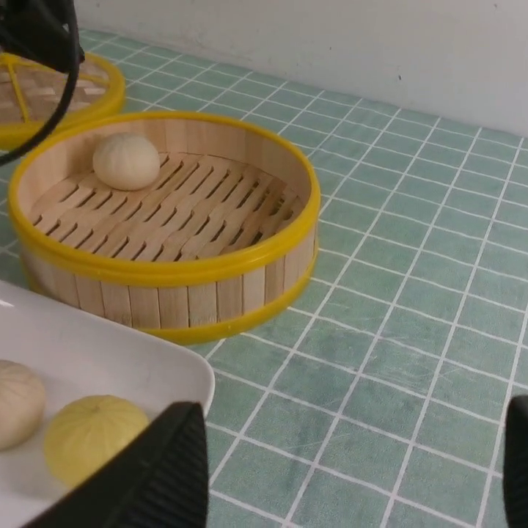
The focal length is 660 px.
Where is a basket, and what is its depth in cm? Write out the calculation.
Position in the image: (116, 244)
Edge pixels: (10, 217), (316, 236)
Size in the image = sqrt((316 - 10)**2 + (236 - 217)**2) = 307 px
Actual size ~ 20.7 cm
Distance from the camera = focal length * actual size / size in the image = 660 * 20.7 / 307 = 44.5 cm
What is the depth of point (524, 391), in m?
0.449
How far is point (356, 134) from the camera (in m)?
0.724
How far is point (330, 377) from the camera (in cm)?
44.3
